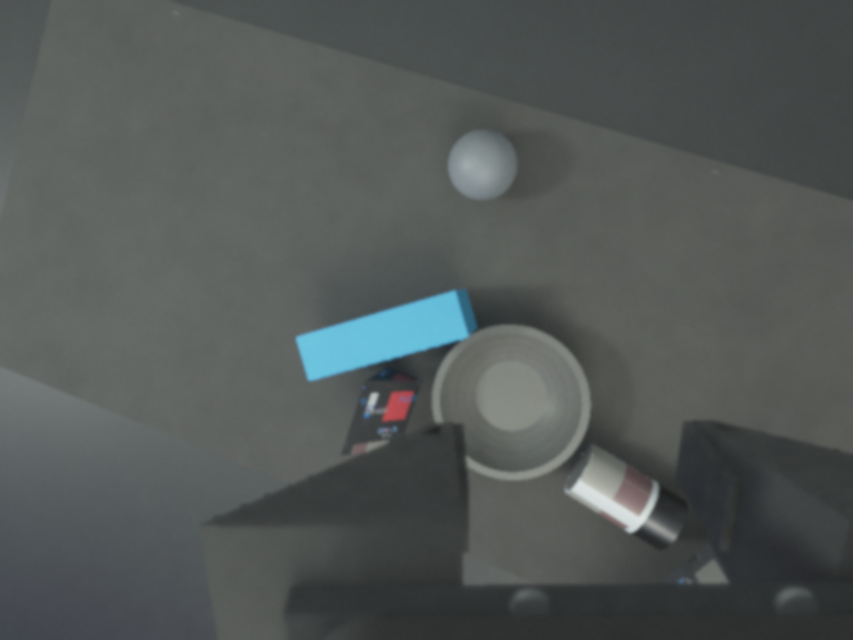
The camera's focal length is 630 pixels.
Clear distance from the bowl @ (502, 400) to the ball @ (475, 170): 73 mm
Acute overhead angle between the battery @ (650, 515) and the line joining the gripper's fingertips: 31 deg
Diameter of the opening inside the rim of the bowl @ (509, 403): 83 mm
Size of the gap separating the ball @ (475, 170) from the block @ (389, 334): 53 mm
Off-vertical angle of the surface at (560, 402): 51 deg
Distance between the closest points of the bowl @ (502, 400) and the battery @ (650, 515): 9 mm
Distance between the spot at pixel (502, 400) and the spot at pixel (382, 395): 76 mm
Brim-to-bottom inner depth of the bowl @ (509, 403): 21 mm
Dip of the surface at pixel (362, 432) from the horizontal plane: 65 deg
